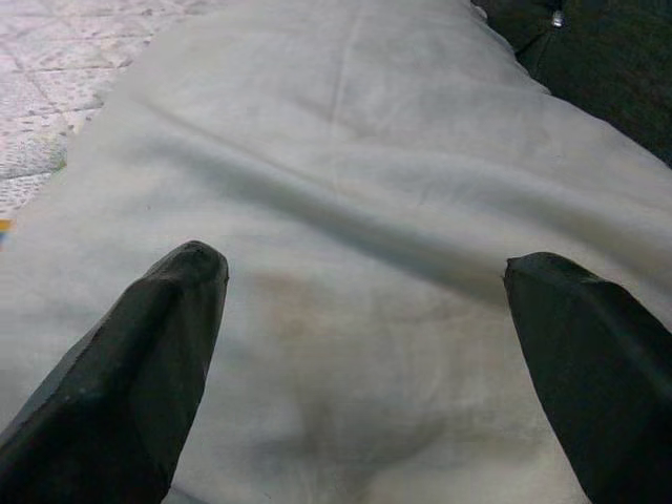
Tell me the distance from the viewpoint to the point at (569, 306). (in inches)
approximately 3.0 in
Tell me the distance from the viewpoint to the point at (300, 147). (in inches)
approximately 6.3 in
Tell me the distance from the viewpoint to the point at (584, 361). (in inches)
approximately 2.8 in
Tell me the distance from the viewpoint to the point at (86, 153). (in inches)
approximately 7.9 in
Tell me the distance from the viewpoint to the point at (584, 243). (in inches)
approximately 4.8 in
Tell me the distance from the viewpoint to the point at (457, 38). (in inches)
approximately 9.8 in
